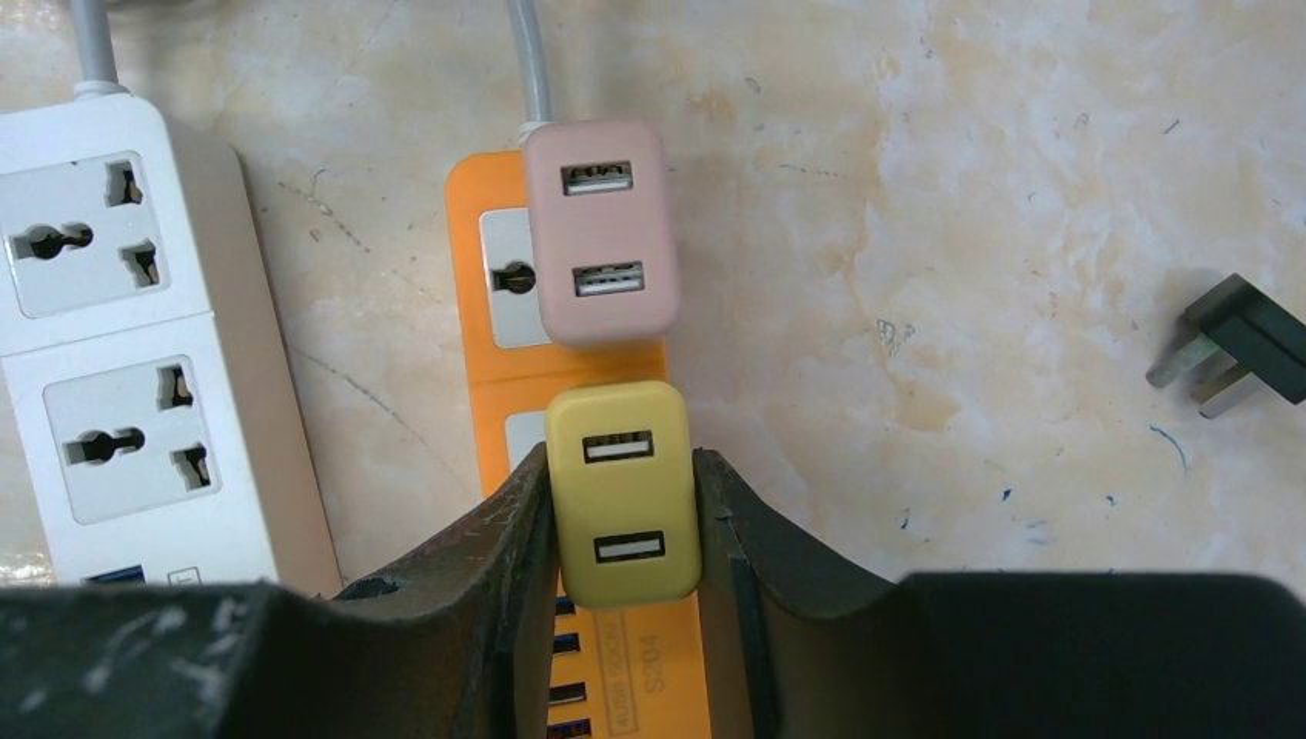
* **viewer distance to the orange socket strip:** 16.4 cm
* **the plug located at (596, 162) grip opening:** 2.5 cm
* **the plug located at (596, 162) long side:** 3.9 cm
